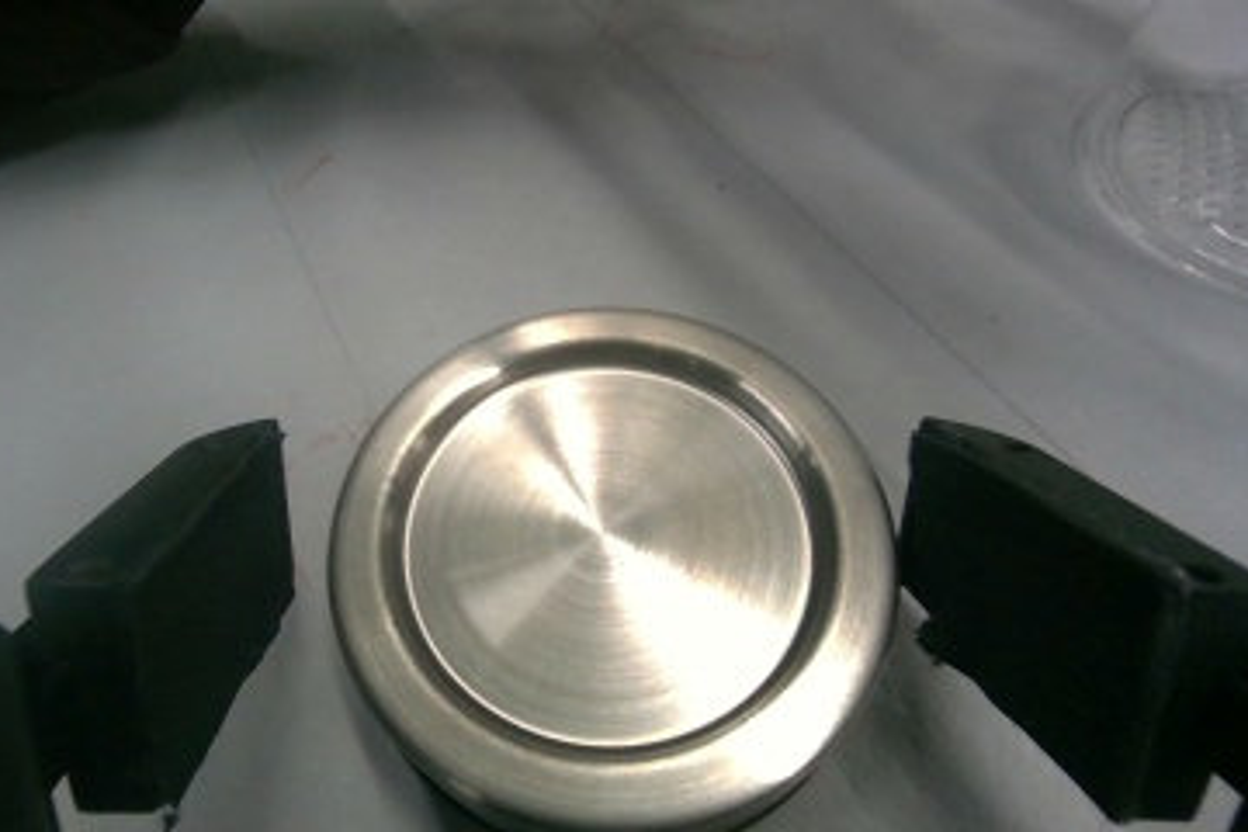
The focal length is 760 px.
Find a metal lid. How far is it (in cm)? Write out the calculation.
Location: (611, 577)
Edge pixels: (331, 570), (892, 570)
Size in the image = 892 - 331 = 561 px
True size: about 6.9 cm
Depth = focal length * true size / size in the image = 760 * 6.9 / 561 = 9.3 cm
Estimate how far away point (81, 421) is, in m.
0.138
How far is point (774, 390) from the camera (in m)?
0.104
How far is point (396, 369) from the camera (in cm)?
13.7
